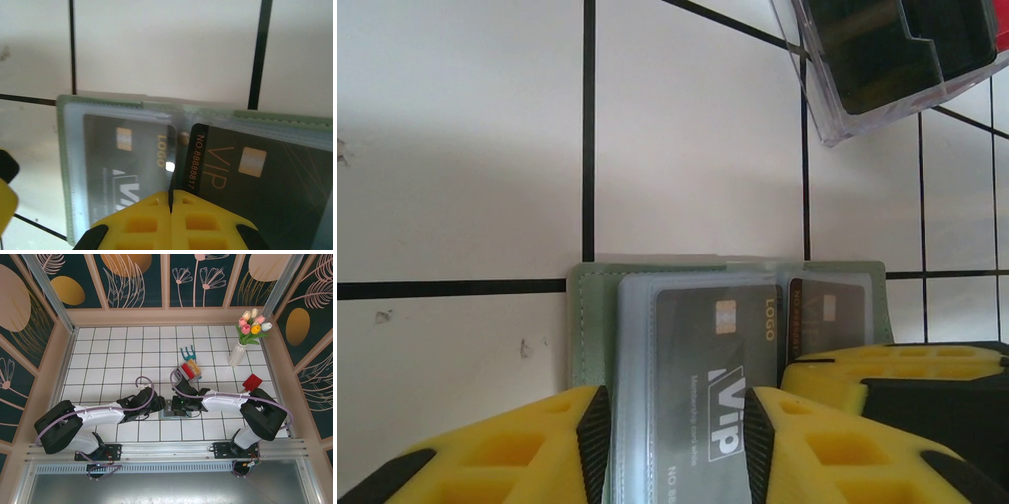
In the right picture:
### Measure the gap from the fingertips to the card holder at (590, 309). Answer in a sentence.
From the end effector fingertips to the card holder at (590, 309) it is 4.2 centimeters.

